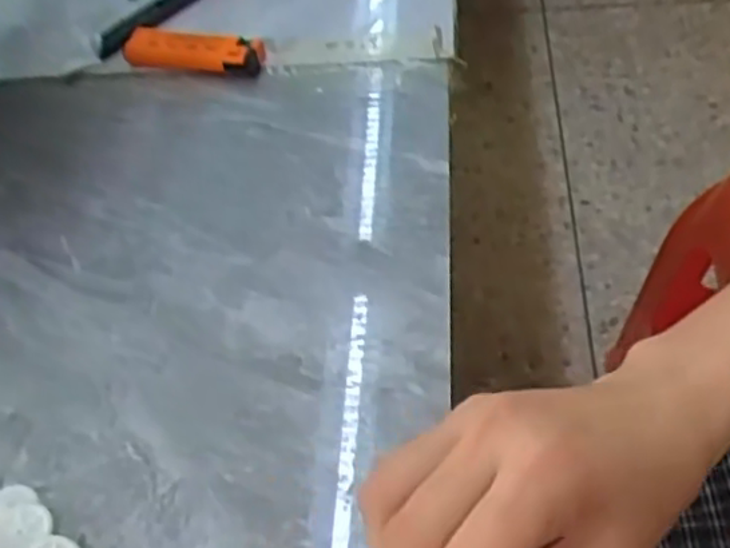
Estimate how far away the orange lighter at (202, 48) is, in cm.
44.4
